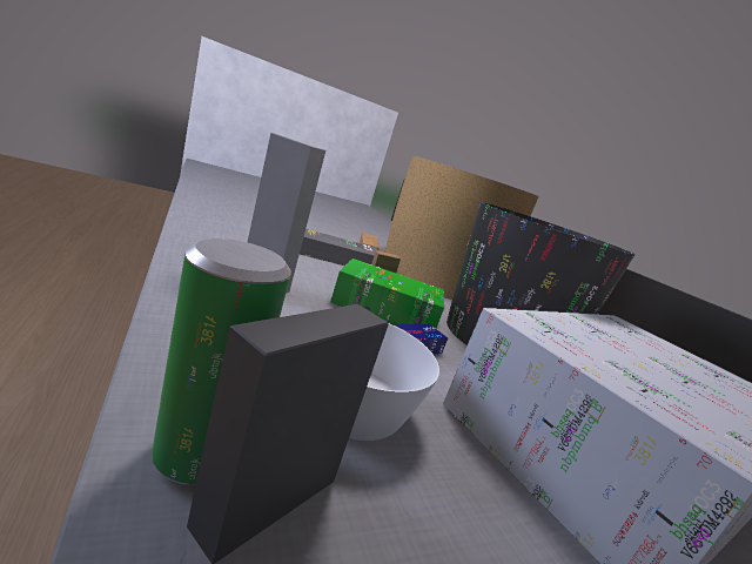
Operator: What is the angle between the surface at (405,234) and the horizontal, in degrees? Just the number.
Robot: 87
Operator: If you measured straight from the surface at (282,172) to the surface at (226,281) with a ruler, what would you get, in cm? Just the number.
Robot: 30.7
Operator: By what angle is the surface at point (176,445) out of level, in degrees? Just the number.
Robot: 90
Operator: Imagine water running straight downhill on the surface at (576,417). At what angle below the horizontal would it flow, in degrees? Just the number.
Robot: 90
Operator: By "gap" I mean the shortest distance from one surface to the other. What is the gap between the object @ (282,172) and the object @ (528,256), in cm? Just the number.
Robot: 21.9
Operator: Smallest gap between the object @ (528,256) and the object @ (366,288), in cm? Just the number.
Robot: 1.6
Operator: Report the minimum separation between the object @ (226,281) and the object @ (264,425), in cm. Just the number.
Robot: 1.3
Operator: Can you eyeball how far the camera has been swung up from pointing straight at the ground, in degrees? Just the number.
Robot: 73
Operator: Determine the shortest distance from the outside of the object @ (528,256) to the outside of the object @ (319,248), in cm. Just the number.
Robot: 16.2
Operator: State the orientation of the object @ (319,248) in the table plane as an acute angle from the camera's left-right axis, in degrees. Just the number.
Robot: 8
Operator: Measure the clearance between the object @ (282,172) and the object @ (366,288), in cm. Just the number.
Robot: 5.6
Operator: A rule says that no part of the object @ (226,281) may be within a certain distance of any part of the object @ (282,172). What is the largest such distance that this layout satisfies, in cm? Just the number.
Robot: 23.9
